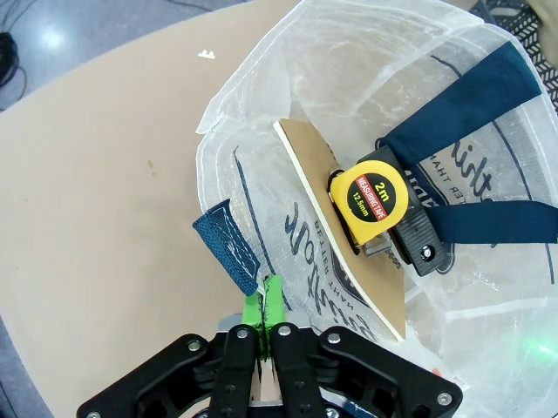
Of the yellow-and-black tape measure seen at (377,198) and pixel (304,352), the more distant from the viewpoint is the yellow-and-black tape measure seen at (377,198).
Pixel (358,353) sits 9.4 cm from the camera.
The direct distance between the yellow-and-black tape measure seen at (377,198) and pixel (358,353) works out to 13.3 cm.
By my estimate, pixel (93,133) is 33.5 cm from the camera.
